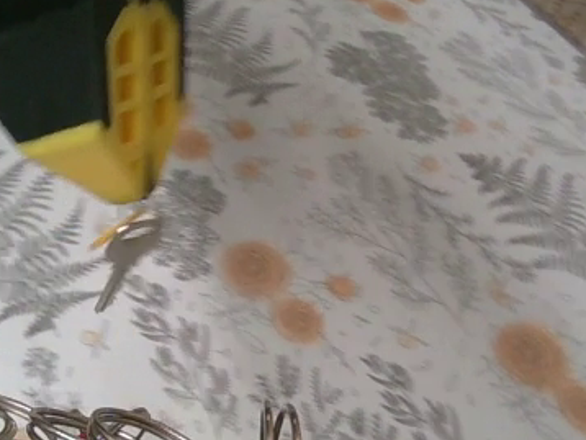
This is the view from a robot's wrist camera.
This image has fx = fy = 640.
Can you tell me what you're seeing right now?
I see a key lying on a white cloth patterned with grey leaves and orange flowers, with a yellow and black gripper part at the upper left and some coiled metal wire along the bottom edge.
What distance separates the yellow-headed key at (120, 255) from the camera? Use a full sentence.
The estimated depth of the yellow-headed key at (120, 255) from the camera is 364 mm.
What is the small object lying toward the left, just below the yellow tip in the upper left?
A silver key
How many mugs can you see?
There are no mugs in view.
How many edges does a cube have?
A cube has twelve edges.
